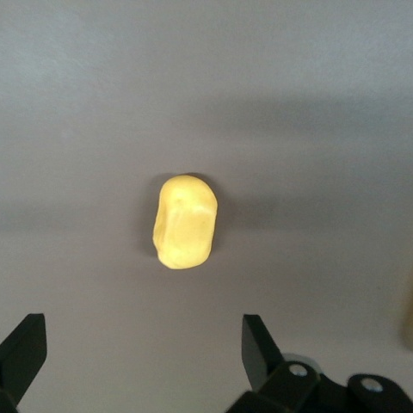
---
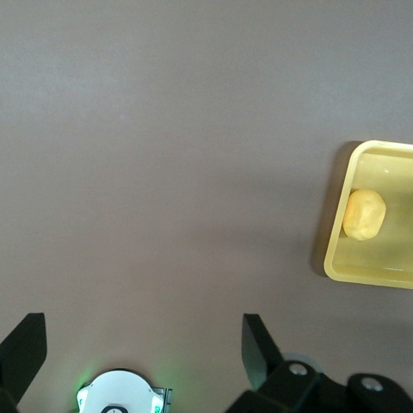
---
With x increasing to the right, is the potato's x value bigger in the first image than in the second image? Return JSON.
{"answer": "no"}
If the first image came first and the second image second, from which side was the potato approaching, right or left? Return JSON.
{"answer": "left"}
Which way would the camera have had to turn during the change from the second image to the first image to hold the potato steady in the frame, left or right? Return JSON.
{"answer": "left"}
